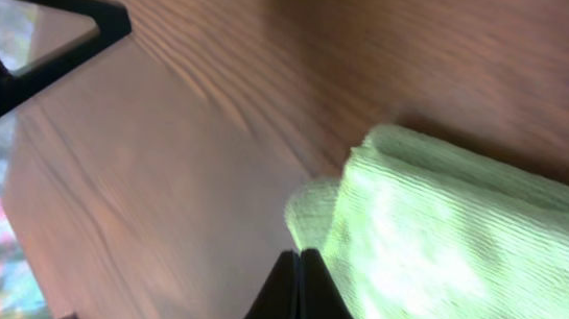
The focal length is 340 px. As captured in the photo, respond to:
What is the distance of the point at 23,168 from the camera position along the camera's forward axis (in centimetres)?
59.7

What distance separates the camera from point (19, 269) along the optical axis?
1053mm

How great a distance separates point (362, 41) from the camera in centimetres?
21.8

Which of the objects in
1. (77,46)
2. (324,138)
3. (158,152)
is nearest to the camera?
(77,46)

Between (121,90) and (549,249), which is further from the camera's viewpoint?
(121,90)

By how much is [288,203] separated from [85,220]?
1.121 feet

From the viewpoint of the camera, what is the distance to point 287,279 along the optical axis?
7.3 cm

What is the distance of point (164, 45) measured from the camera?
1.137ft

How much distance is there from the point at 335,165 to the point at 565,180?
12.5cm

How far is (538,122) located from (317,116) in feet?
0.423

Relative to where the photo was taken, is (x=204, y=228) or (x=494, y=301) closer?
(x=494, y=301)

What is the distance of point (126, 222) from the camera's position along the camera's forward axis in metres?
0.398

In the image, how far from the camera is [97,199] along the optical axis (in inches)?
17.33

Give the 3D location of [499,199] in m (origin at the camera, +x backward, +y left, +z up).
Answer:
(-0.145, -0.094, -0.018)

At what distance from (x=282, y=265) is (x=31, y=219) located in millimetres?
656

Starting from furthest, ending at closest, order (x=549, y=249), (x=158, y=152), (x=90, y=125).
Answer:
(x=90, y=125) → (x=158, y=152) → (x=549, y=249)

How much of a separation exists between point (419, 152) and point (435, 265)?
2.25 inches

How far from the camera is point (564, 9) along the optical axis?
0.156 metres

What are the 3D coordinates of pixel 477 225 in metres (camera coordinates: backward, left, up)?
(-0.144, -0.084, -0.029)

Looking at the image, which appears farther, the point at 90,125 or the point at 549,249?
the point at 90,125

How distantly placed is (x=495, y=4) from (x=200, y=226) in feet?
0.920

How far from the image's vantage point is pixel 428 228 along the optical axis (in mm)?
155

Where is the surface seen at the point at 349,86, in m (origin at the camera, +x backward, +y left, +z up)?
(-0.225, -0.044, 0.049)
